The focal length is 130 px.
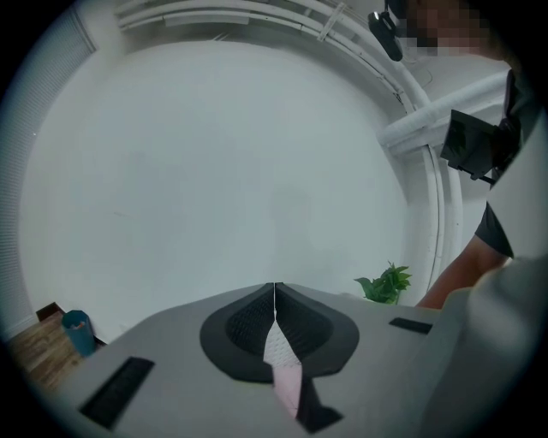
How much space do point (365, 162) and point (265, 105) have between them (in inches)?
30.20

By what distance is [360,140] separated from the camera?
768 millimetres

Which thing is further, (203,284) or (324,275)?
(324,275)

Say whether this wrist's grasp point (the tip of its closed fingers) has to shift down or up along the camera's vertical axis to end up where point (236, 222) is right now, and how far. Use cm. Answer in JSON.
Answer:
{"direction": "up", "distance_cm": 4.2}

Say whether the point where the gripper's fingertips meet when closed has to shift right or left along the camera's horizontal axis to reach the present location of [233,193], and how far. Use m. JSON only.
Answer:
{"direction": "left", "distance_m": 0.180}

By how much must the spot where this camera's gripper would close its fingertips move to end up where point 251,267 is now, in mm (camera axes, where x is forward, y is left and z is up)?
(446, 103, -160)

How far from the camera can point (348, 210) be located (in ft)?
2.293

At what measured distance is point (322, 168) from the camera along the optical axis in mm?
659

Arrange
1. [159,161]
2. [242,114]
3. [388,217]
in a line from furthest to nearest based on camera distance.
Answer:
[388,217] > [242,114] > [159,161]

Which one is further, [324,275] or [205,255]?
[324,275]

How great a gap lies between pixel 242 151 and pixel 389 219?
45.29 inches

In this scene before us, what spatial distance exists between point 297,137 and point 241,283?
2.622 feet

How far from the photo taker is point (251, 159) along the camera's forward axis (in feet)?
1.857

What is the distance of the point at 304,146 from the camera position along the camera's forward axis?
0.636 m

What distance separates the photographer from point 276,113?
1.978 ft

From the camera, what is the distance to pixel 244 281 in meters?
0.546

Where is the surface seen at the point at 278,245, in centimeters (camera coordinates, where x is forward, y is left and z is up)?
(58.8, -2.9, -12.0)

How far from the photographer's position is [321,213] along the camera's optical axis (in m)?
0.648

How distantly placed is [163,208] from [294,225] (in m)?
0.613

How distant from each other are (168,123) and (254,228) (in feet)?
2.359

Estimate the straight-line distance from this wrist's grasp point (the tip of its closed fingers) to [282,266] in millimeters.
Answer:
510

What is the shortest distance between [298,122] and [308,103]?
9.18 inches

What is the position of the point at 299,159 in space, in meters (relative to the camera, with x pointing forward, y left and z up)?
(0.625, -0.139, 0.316)

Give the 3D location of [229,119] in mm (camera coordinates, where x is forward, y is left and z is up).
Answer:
(541, 222, 517)

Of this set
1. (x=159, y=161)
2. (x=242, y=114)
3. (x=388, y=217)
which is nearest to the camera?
(x=159, y=161)

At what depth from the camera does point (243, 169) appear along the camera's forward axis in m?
0.557

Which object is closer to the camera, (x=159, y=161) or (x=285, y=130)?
(x=159, y=161)
